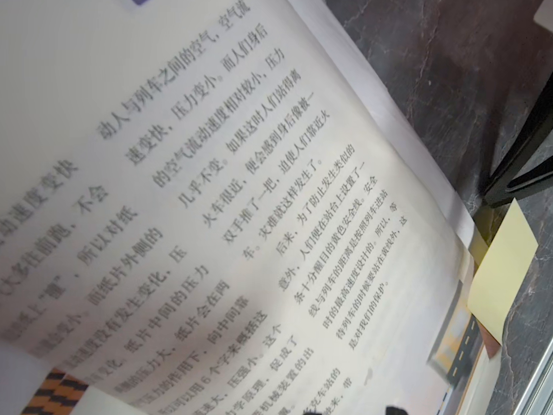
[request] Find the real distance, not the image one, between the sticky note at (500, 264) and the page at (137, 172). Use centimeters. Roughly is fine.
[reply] It's about 20 centimeters.
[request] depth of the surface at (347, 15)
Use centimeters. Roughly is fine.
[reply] The surface at (347, 15) sits about 16 centimeters away.
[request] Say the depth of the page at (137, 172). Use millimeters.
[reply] 109 millimeters or so.
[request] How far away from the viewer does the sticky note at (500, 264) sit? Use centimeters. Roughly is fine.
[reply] Depth: 19 centimeters.
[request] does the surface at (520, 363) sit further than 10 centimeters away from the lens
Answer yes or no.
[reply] yes
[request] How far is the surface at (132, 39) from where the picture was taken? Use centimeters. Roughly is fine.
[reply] 11 centimeters.
